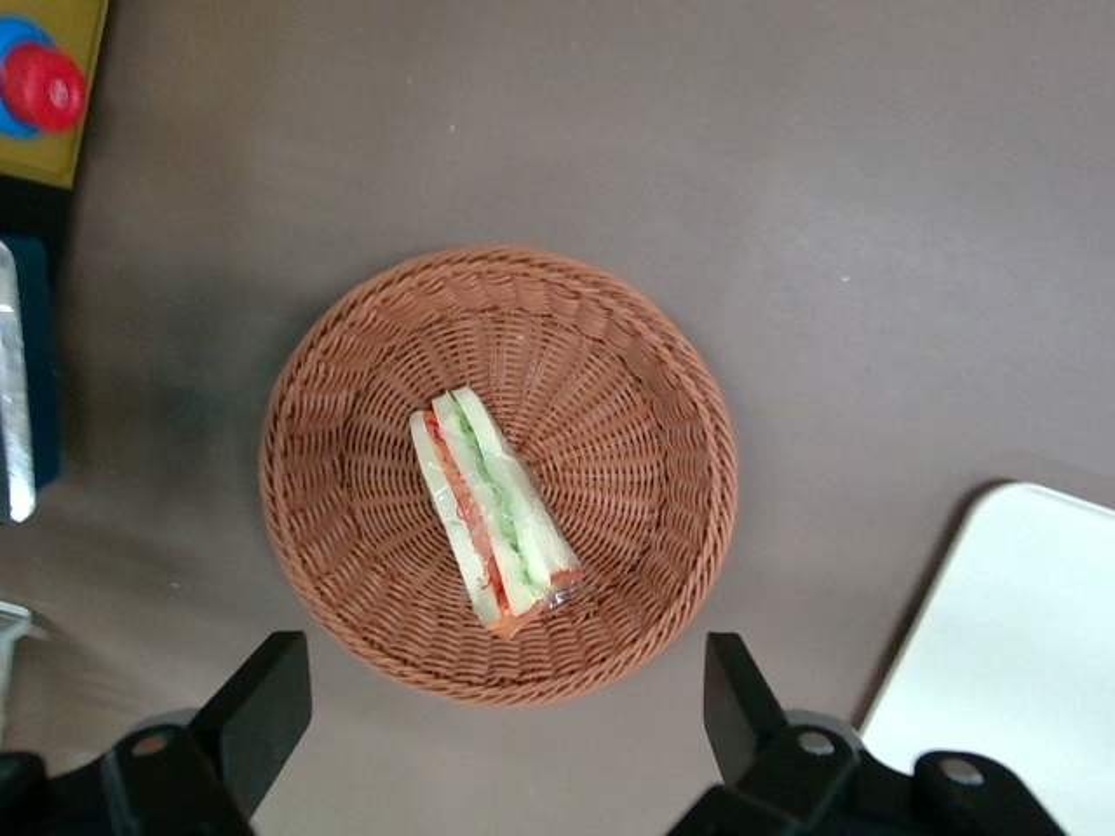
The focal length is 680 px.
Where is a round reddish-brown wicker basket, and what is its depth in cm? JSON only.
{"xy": [349, 366], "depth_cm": 42.3}
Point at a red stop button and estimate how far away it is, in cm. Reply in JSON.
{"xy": [44, 87], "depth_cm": 35.2}
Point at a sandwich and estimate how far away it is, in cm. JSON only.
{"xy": [488, 516], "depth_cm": 37.2}
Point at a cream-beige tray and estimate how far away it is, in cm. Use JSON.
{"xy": [1027, 662], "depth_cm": 48.1}
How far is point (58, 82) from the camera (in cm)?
35.8
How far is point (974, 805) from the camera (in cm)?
8.9
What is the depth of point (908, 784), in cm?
10.0
